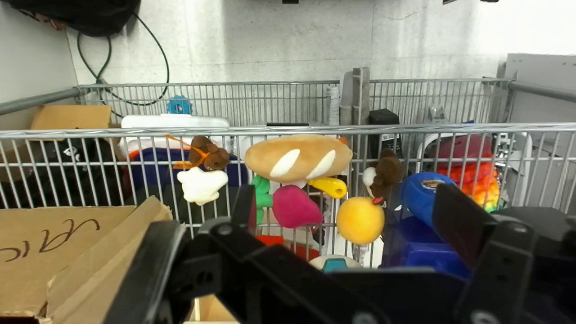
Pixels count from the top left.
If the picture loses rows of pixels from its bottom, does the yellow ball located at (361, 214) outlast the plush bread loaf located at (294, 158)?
no
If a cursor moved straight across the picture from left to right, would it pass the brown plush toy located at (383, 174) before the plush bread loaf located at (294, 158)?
no
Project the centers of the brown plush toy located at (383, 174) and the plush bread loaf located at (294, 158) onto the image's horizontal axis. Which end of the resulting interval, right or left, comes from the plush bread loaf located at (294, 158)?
left
